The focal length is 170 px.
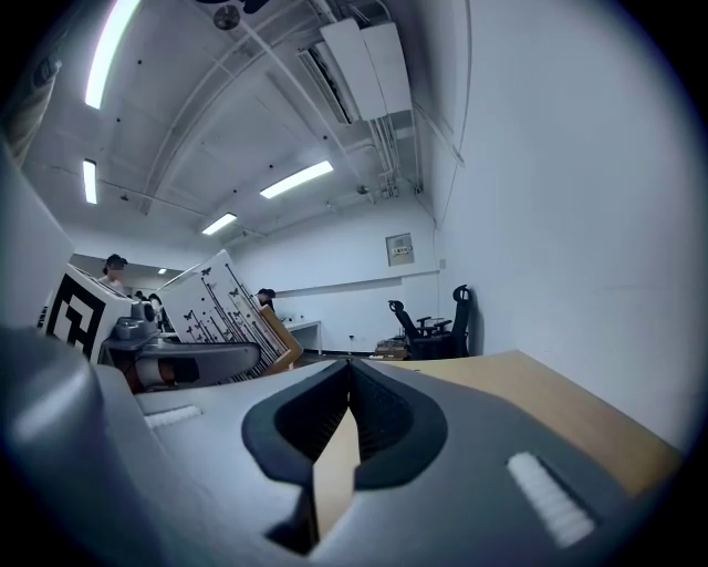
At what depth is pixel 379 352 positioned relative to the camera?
246.4 cm

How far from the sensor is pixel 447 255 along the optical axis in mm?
2092

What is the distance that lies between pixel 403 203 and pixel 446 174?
4.496ft

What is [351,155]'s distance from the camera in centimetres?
203.7

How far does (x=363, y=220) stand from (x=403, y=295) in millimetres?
1503

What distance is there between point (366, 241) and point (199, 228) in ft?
13.645

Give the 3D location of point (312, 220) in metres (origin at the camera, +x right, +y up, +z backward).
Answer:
(-0.840, 1.226, -3.366)

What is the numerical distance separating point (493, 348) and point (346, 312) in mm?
2430

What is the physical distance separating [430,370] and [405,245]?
7.507ft

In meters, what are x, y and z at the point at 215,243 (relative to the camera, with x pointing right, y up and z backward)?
(-3.773, 0.992, -3.794)

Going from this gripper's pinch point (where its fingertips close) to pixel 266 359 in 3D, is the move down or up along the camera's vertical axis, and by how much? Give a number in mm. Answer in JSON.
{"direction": "down", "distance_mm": 35}

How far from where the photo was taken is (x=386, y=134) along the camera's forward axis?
1.621 meters

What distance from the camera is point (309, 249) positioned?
132.17 inches

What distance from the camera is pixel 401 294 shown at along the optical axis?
273.8 cm

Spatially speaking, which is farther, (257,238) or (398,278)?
(257,238)

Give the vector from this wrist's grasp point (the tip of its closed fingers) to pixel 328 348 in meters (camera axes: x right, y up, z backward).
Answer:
(-0.483, -1.334, -3.086)

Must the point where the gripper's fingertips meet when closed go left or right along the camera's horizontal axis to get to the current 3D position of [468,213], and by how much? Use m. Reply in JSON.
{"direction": "right", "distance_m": 0.936}

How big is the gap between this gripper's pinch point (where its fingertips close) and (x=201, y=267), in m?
0.192

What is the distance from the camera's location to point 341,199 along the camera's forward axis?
2884 millimetres

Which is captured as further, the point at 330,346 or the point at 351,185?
the point at 330,346

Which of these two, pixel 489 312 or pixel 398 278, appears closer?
pixel 489 312

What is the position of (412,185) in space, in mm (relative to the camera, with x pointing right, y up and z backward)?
(1012, 1589, -2535)

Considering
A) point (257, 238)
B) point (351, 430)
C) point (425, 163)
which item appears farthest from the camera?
point (257, 238)

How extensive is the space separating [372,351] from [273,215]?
11.252 ft

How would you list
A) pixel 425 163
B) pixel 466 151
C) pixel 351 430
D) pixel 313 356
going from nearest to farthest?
pixel 351 430 < pixel 466 151 < pixel 425 163 < pixel 313 356

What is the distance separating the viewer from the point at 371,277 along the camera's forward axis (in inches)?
113.06

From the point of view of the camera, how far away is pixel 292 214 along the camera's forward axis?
3222 mm
